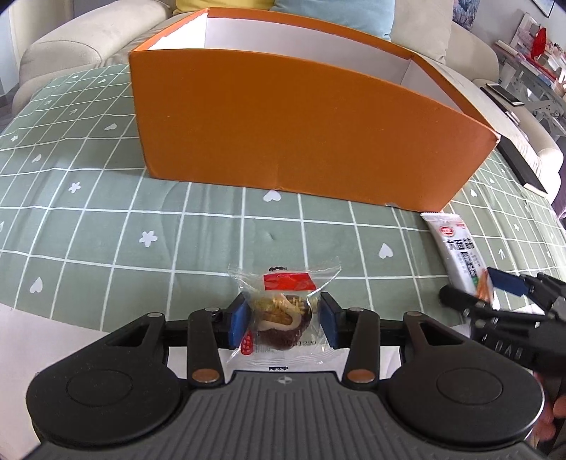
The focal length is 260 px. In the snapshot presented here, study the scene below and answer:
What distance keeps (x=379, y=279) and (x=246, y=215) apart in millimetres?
115

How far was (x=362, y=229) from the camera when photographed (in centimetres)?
21.8

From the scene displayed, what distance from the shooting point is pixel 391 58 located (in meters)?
0.283

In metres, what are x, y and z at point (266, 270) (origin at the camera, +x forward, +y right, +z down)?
(0.182, -0.012, 0.023)

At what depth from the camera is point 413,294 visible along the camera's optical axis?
19.3 cm

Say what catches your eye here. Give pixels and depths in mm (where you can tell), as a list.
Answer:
- open orange cardboard box (301, 134): 173 mm
- green checked bench (107, 227): 173 mm
- small clear-wrapped brown pastry (281, 319)

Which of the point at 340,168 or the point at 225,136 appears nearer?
the point at 225,136

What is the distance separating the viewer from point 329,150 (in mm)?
184

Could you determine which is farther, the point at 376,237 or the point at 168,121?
the point at 376,237

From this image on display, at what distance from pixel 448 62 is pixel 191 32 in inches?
50.85

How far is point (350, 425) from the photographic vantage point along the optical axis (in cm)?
4.4

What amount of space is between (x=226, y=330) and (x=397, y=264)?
0.160 m

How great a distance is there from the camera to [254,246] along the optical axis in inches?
7.48

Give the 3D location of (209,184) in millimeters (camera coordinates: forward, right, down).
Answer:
(214, -63, -44)

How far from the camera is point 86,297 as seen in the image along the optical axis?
142mm

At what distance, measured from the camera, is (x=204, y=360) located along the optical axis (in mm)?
67

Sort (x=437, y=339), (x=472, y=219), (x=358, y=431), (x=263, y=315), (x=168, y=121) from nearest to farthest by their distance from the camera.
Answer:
(x=358, y=431) → (x=437, y=339) → (x=263, y=315) → (x=168, y=121) → (x=472, y=219)

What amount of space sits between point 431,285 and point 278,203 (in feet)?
0.489
